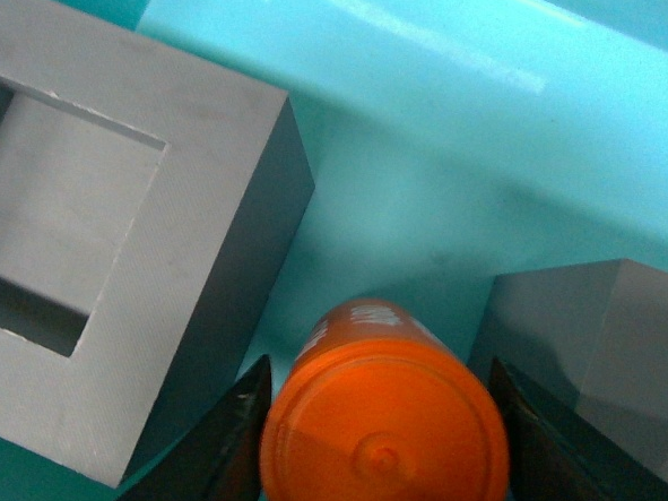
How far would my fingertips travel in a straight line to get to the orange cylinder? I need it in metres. ~0.024 m
